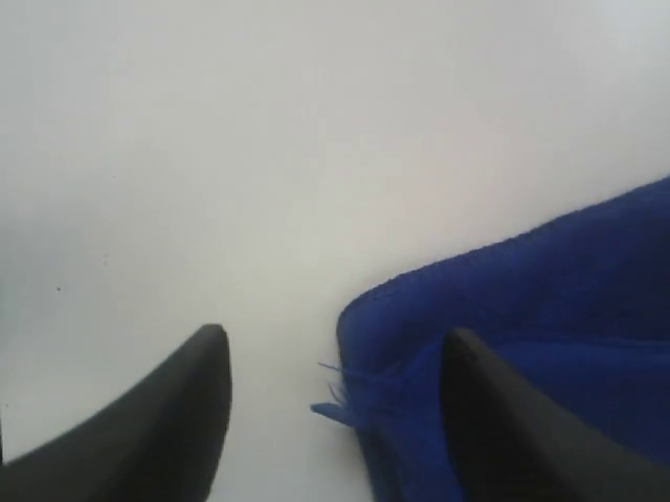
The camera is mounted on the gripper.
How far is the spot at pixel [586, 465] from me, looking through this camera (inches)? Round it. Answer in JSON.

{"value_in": 3}

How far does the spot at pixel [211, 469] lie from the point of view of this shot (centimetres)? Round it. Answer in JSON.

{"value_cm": 11}

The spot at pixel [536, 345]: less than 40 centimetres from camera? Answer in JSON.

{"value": true}

